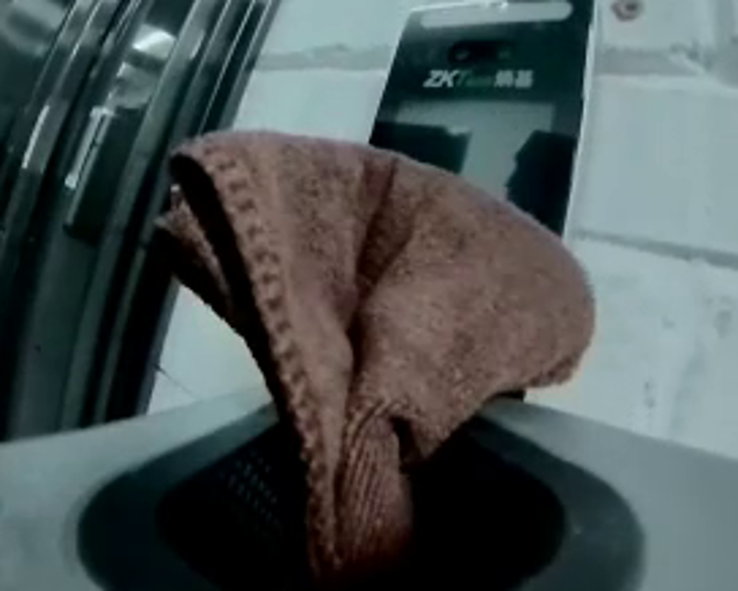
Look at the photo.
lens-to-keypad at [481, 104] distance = 0.115 meters
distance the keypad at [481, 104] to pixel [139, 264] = 0.192 meters
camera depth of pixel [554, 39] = 0.103 meters
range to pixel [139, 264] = 0.210 meters
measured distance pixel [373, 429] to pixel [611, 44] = 0.145 meters
